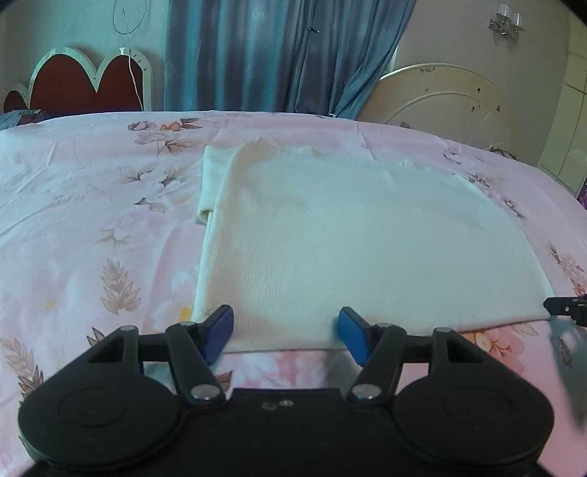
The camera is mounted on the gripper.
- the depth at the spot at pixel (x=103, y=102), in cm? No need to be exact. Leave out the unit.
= 122
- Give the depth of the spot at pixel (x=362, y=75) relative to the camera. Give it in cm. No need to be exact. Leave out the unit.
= 131
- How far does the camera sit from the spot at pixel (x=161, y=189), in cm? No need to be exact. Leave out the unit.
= 26
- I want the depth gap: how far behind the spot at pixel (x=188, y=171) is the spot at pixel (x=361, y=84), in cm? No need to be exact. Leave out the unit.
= 104
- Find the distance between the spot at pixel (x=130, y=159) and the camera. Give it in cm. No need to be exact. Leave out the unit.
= 31
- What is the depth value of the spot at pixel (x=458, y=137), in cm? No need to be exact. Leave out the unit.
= 157
